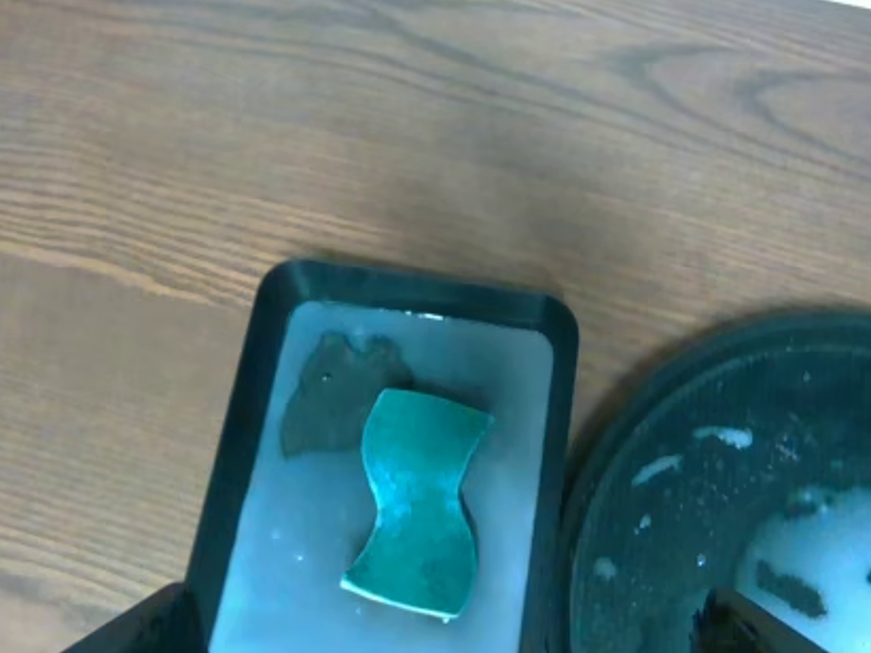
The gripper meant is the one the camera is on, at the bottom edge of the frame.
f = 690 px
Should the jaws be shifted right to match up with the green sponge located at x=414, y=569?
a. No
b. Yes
a. No
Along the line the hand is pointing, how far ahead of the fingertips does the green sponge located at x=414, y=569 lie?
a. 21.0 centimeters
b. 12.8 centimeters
a. 21.0 centimeters
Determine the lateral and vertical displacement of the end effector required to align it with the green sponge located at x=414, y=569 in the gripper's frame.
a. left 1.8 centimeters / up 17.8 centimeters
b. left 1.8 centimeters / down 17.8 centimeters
b. left 1.8 centimeters / down 17.8 centimeters
